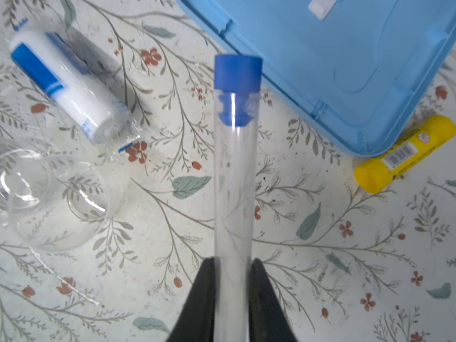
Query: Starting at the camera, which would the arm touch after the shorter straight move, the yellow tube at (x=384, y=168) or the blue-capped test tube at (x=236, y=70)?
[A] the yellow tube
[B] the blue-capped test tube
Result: B
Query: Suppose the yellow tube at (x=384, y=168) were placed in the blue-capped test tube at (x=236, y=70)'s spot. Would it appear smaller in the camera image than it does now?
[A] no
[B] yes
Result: A
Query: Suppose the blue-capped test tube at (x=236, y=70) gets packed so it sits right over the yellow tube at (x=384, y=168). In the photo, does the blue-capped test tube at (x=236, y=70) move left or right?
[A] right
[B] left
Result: A
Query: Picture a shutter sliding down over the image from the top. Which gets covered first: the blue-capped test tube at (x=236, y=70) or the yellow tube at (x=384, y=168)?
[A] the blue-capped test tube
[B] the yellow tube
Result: A
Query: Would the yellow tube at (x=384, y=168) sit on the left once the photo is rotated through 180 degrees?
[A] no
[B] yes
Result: B
